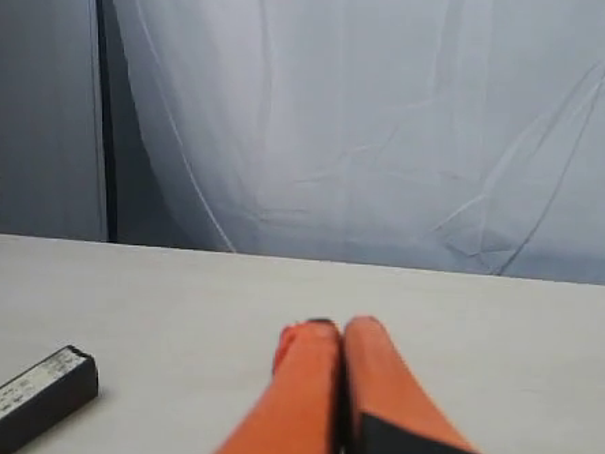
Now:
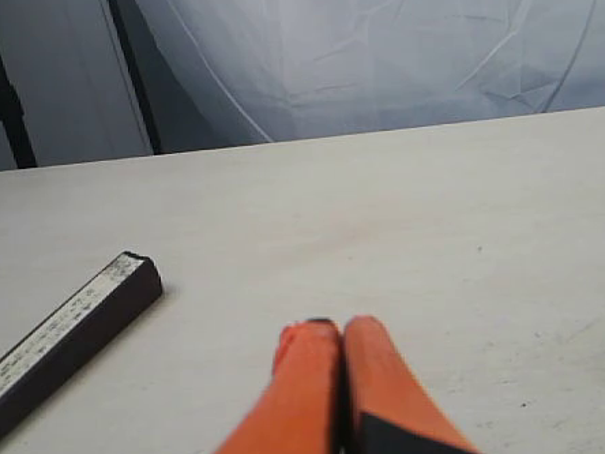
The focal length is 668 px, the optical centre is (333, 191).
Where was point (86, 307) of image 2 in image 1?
[17, 399]
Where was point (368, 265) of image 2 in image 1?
hidden
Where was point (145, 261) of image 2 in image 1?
[87, 359]
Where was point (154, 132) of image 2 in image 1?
[114, 221]
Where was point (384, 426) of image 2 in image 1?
on the gripper
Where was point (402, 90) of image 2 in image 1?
[370, 228]
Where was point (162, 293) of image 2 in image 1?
[97, 396]
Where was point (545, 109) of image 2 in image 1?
[500, 273]
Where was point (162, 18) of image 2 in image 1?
[154, 114]
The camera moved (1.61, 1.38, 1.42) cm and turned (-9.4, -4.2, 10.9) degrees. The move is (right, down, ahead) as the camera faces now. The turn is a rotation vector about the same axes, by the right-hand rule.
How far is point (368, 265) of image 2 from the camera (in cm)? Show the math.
Same point in image 1: hidden, so can't triangulate
Estimated depth ~ 47.2 cm
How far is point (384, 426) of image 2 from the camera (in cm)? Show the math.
Same point in image 1: it moves with the camera, so can't triangulate
Estimated depth ~ 8.1 cm
